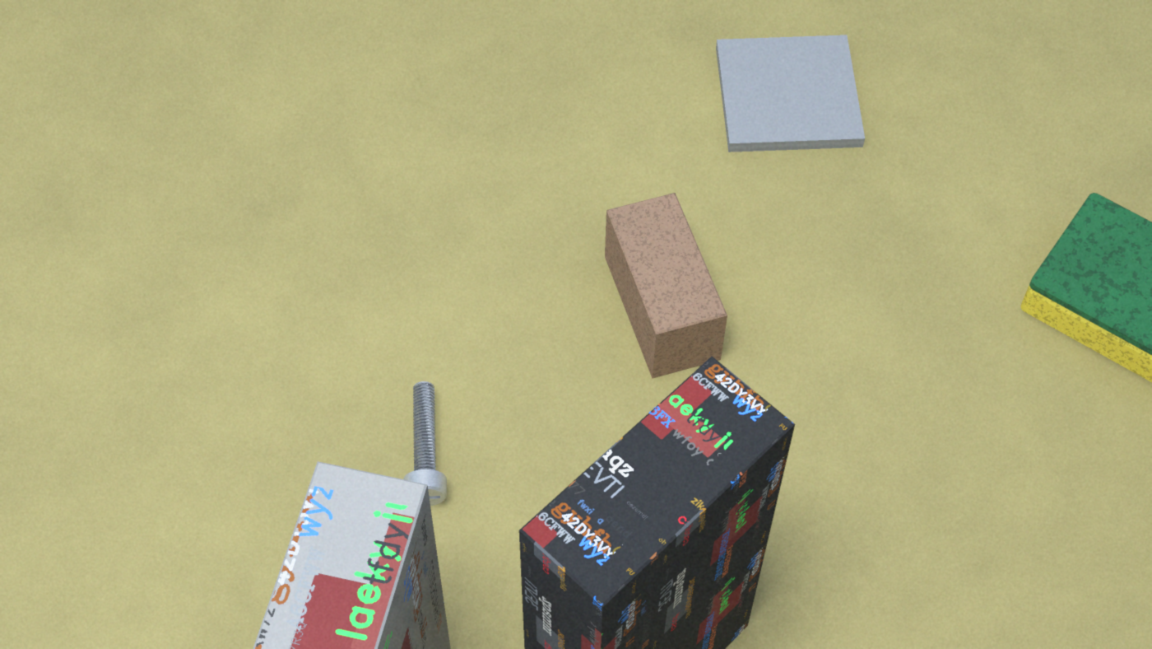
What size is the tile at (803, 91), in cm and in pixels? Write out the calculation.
True size: about 6.8 cm
Edges: (722, 95), (856, 90)
Size in pixels = sqrt((856 - 722)^2 + (95 - 90)^2) = 134 px
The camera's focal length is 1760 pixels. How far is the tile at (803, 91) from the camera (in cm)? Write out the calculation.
Distance = focal length * true size / size in pixels = 1760 * 6.8 / 134 = 89.3 cm
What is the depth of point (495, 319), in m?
0.830
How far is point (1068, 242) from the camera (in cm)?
82.5
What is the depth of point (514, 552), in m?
0.767
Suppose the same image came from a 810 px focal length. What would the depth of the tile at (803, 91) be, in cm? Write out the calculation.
Distance = focal length * true size / size in pixels = 810 * 6.8 / 134 = 41.1 cm
